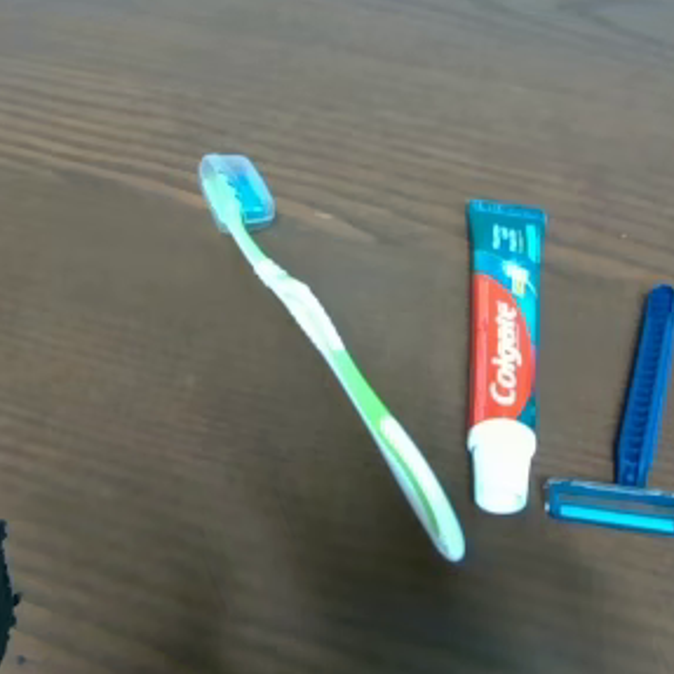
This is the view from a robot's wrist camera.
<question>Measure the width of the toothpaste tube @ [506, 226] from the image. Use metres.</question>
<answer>0.021 m</answer>
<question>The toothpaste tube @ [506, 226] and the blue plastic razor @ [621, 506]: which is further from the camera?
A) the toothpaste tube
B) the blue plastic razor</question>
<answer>A</answer>
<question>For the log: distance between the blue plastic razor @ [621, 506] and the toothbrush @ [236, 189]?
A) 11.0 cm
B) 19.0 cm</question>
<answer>B</answer>
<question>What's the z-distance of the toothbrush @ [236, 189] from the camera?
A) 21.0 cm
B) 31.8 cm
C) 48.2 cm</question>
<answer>B</answer>
